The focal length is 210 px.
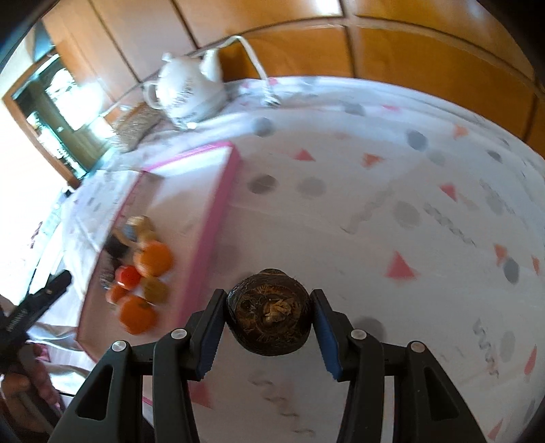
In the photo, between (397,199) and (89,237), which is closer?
(397,199)

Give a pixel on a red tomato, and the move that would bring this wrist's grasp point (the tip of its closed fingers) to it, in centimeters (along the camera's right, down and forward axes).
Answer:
(128, 276), offset (-15.6, 0.6, 6.3)

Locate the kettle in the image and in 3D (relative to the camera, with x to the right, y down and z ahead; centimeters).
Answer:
(187, 92), at (-16.4, -29.8, 33.1)

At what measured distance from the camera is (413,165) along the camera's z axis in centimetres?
19.4

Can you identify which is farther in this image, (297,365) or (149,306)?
(149,306)

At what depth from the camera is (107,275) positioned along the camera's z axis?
20.5 centimetres

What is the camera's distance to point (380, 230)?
0.558 ft

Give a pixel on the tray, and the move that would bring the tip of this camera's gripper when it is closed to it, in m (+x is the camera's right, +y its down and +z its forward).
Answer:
(221,204), offset (-0.050, -0.072, 0.090)

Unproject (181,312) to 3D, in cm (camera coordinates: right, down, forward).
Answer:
(-6.8, 5.9, 14.7)

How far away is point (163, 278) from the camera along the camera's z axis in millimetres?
201

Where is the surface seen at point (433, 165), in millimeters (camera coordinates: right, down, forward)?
(203, -89, 185)

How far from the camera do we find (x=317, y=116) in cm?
25.0

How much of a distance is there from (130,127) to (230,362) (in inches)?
26.36

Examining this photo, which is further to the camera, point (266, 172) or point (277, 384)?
point (266, 172)

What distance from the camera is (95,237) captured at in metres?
0.316

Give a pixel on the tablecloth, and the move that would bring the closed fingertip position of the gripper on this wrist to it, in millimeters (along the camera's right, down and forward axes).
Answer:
(375, 211), offset (101, -61, 52)

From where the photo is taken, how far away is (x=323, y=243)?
17.8 cm

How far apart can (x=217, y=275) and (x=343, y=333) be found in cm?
13.7

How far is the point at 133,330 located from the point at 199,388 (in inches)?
3.14

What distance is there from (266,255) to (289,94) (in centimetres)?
35.2

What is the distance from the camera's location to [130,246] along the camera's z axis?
249 millimetres
